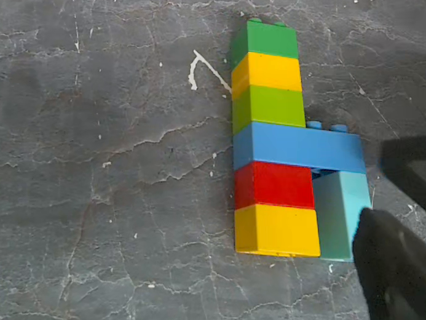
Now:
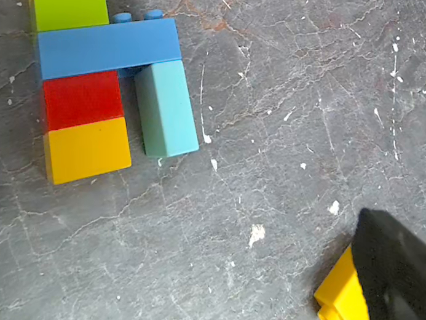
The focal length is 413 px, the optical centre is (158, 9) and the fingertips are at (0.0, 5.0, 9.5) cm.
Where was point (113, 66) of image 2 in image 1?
[307, 164]
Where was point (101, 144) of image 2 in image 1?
[295, 228]
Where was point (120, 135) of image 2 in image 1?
[312, 225]
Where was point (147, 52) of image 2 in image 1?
[336, 159]
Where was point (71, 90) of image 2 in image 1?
[273, 174]
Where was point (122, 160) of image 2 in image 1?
[312, 248]
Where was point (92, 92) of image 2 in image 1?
[290, 181]
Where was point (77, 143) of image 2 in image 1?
[276, 221]
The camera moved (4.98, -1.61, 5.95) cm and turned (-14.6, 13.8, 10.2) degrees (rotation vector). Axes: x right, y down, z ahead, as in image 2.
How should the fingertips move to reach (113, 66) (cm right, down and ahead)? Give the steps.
Same point in image 1: (307, 164)
Lens distortion: small
With the camera's turn undone = (307, 164) rotated by (14.6, -13.8, -10.2) degrees = (210, 30)
Shift in x = 210 − 113 = 97 px
Pixels from centre = 210 − 158 = 52 px
Depth = (focal length × move right − pixels from centre × move ahead) / shift = (413 × 4.98 − 52 × 5.95) / 97 = (2056.74 − 309.4) / 97 = 1747.34 / 97 = 18.0 cm
Right of the camera ≈ -1.9 cm
Down from the camera ≈ 2.3 cm
Offset = (right, down, depth) − fingertips = (-1.9, 2.3, 18.0) − (0.0, 5.0, 9.5) = (-1.9, -2.7, 8.5) cm
Is that point where the fingertips would close? no
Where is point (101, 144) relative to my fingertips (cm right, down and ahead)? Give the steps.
Same point in image 1: (295, 228)
Lens distortion: small
With the camera's turn undone = (295, 228) rotated by (14.6, -13.8, -10.2) degrees = (207, 84)
Shift in x = 207 − 101 = 106 px
Pixels from centre = 207 − 158 = 49 px
Depth = (focal length × move right − pixels from centre × move ahead) / shift = (413 × 4.98 − 49 × 5.95) / 106 = (2056.74 − 291.55) / 106 = 1765.19 / 106 = 16.7 cm
Right of the camera ≈ -2.3 cm
Down from the camera ≈ 5.1 cm
Offset = (right, down, depth) − fingertips = (-2.3, 5.1, 16.7) − (0.0, 5.0, 9.5) = (-2.3, 0.1, 7.2) cm
Is that point where the fingertips would close? no
